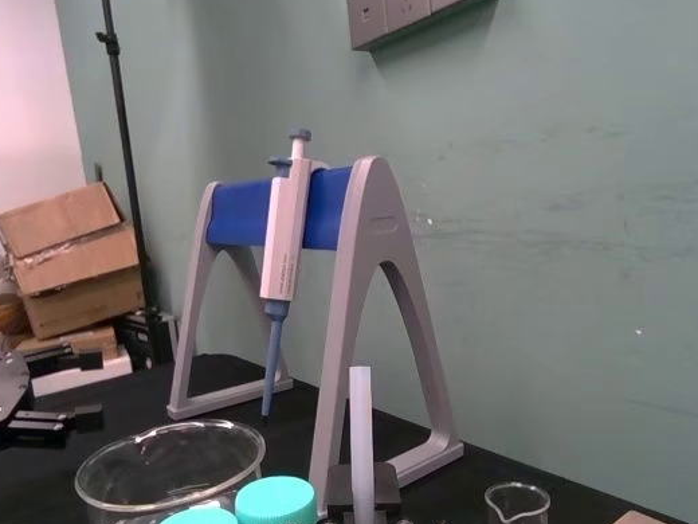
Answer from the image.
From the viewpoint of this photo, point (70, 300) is 175 cm away.
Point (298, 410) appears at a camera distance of 62 cm.
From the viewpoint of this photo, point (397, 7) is 81 cm away.
